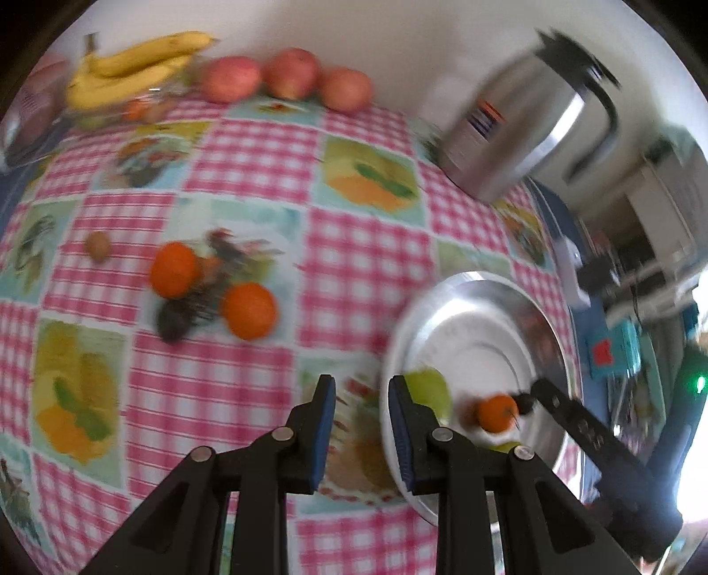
What's the distance from my viewpoint to the surface at [240, 216] (inches)? Answer in a sentence.
As far as I can tell, the surface at [240, 216] is 7.8 in from the camera.
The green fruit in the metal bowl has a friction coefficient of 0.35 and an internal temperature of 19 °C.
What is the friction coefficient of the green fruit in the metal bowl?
The friction coefficient of the green fruit is 0.35.
distance from camera to the surface at [338, 163] (inches)? Answer in a sentence.
The surface at [338, 163] lies at roughly 9.8 in from the camera.
nearer the camera? the surface at [577, 252] or the bowl at [549, 319]
Answer in a sentence.
Of the surface at [577, 252] and the bowl at [549, 319], the shallower in depth is the bowl at [549, 319].
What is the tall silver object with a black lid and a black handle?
It is a metal thermal jug.
From where the camera sits, does the dark fruit at [171, 322] lie nearer than the checked tablecloth at [248, 159]? Write 1 for yes and 0 for no.
1
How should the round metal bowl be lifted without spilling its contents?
Grip the rim firmly and keep it level.
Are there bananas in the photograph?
Yes, there are.
